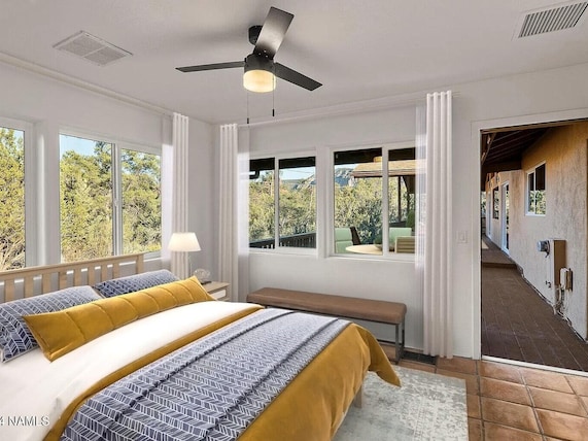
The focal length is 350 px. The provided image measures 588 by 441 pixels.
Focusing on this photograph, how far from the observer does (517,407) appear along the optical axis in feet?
8.28

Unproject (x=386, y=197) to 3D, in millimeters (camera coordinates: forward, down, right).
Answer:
(3834, -250, 1005)

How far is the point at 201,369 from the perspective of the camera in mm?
1786

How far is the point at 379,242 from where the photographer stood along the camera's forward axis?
154 inches

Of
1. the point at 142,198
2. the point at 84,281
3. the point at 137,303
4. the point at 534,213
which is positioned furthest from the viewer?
the point at 534,213

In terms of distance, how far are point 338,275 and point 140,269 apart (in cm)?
208

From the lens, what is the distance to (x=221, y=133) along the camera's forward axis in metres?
4.51

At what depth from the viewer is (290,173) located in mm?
4418

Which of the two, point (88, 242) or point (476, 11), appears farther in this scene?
point (88, 242)

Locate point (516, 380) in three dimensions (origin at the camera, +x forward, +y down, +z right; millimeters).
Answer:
(2904, 1319, 1831)

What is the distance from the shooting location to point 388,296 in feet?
12.1

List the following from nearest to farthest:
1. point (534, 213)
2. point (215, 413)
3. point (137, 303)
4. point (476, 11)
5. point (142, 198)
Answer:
point (215, 413)
point (476, 11)
point (137, 303)
point (142, 198)
point (534, 213)

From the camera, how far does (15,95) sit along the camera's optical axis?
2812 millimetres

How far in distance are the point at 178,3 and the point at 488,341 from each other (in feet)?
13.2

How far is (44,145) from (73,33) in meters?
1.09

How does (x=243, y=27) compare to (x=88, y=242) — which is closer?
(x=243, y=27)

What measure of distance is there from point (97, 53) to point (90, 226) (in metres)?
1.62

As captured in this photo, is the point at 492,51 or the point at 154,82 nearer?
the point at 492,51

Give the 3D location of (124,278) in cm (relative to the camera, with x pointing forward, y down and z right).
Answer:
(300, 49, -143)

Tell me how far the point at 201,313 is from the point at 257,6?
2060 millimetres

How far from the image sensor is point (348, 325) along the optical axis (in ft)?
8.35

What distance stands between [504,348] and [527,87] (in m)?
2.47

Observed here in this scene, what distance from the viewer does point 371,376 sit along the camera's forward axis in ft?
9.89
